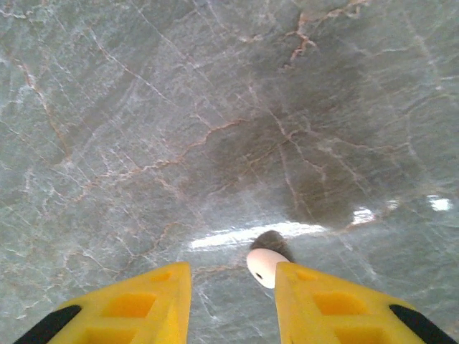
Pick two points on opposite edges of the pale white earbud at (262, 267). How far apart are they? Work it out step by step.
True span ≈ 1.4 cm
Edge pixels: (256, 280), (272, 251)
Apparent span = √((272 - 256)² + (280 - 251)²) = 33 px
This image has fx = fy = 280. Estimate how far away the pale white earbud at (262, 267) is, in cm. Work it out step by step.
Distance = focal length × true span / apparent span = 280 × 1.4 / 33 = 11.9 cm
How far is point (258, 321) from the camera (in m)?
0.134
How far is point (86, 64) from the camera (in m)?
0.106
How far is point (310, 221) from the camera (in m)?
0.107
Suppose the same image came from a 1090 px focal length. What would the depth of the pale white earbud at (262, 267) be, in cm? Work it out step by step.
Distance = focal length × true span / apparent span = 1090 × 1.4 / 33 = 46.2 cm
